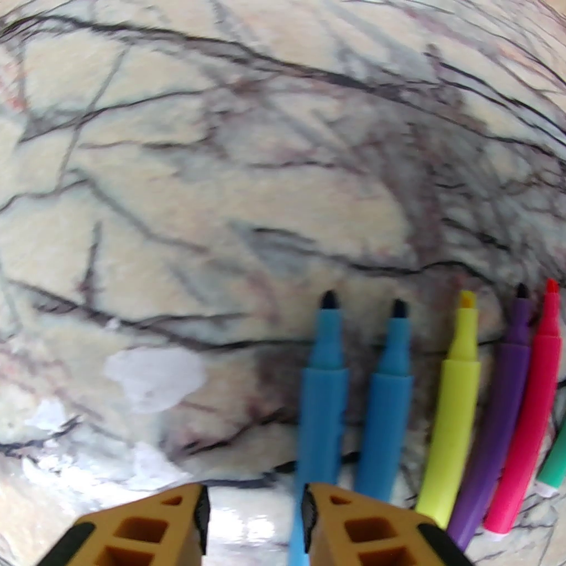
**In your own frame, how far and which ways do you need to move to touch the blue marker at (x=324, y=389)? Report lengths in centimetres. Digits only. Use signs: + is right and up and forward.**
(+1.9, +0.3, +2.9)

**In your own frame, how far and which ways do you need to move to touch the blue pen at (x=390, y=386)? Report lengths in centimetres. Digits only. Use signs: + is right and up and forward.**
(+4.1, +0.4, +2.8)

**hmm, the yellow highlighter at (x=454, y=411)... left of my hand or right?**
right

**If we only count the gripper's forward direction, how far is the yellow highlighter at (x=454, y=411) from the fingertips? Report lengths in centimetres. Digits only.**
2.3

